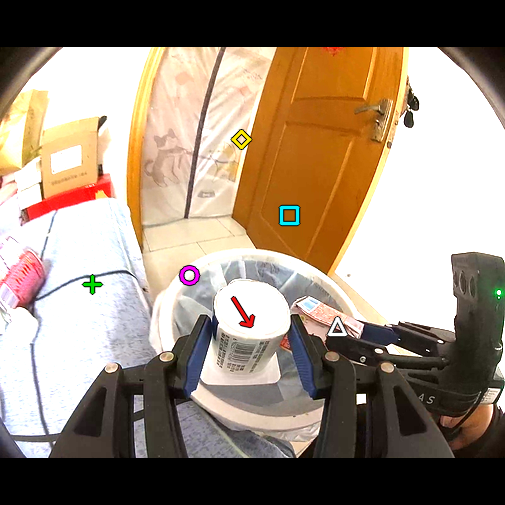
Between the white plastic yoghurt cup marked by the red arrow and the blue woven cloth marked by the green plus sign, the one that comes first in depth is the white plastic yoghurt cup.
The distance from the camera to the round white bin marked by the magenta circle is 8.9 inches.
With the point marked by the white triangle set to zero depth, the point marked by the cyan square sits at 30.8 inches.
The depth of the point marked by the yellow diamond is 46.3 inches.
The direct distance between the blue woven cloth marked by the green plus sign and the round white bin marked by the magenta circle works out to 4.8 inches.
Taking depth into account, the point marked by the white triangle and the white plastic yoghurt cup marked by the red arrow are 3.5 inches apart.
